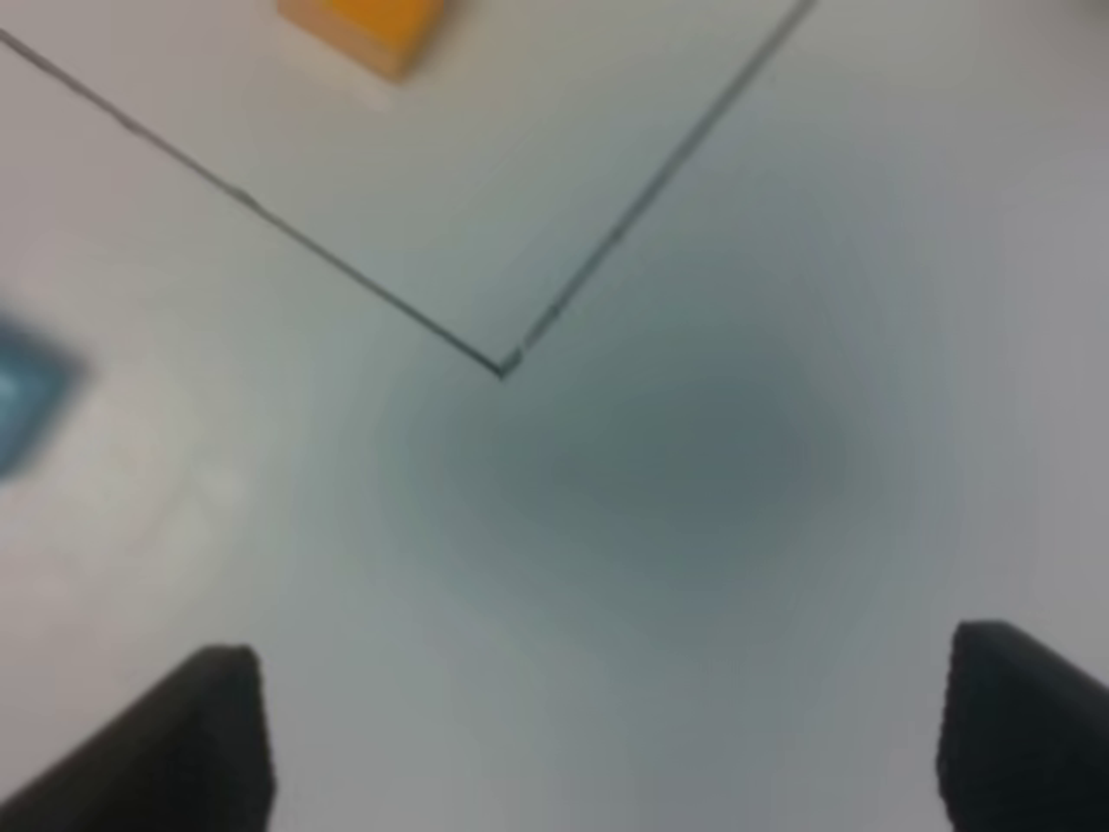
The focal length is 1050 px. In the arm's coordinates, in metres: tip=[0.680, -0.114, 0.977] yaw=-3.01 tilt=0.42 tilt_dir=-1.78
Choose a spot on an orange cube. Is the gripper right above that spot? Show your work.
Orange cube: pixel (378, 33)
Going straight down, the gripper lands at: (440, 508)
Gap right in the picture ≈ -0.020 m
Gap up in the picture ≈ 0.141 m
Picture right, in the arm's axes = (cos(yaw), sin(yaw)) = (cos(-3.01), sin(-3.01)) = (-0.991, -0.131)
Picture up, in the arm's axes = (-sin(yaw), cos(yaw)) = (0.131, -0.991)
Move = gap right × picture right + gap up × picture up = -0.020 × (-0.991, -0.131) + 0.141 × (0.131, -0.991) = (0.038, -0.137) m
New position = tip + move = (0.680, -0.114) + (0.038, -0.137) = (0.718, -0.251) m
Distance to move = √(0.038² + (-0.137)²) = 0.142 m
Lined up (within 0.02 m)? 0.142 ≥ 0.02, so no
